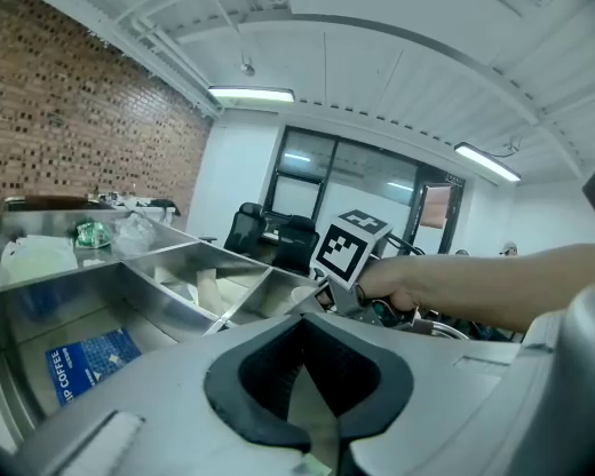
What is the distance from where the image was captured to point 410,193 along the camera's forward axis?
8.811 feet

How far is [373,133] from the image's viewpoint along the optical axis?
2333mm

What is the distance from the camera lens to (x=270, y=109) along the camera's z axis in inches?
92.47

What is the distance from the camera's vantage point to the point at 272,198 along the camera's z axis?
3.075 metres

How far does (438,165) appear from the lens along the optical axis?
90.22 inches

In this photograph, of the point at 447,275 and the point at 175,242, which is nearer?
the point at 447,275

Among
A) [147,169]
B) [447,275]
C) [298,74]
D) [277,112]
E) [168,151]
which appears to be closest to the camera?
[447,275]

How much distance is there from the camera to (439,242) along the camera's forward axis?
2727mm

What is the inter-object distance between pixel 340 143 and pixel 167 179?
2967 mm

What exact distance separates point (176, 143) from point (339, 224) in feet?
10.259

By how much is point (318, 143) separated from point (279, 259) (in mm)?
2102

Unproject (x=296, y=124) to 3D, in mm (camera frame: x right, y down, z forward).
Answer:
(-4, -1920, 2547)

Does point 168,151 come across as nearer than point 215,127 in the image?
Yes

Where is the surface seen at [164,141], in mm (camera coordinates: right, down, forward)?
(-1973, -1385, 1915)

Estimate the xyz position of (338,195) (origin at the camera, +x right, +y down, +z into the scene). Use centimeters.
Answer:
(70.5, -73.5, 287.1)

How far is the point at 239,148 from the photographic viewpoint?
264.3 cm

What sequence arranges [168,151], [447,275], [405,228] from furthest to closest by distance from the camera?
[405,228]
[168,151]
[447,275]

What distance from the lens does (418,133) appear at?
2.076 metres

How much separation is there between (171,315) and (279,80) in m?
2.757

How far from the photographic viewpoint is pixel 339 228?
202 mm

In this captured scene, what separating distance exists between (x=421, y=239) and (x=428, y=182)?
3.691 feet

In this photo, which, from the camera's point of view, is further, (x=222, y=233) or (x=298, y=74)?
(x=222, y=233)

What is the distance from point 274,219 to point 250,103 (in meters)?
2.107
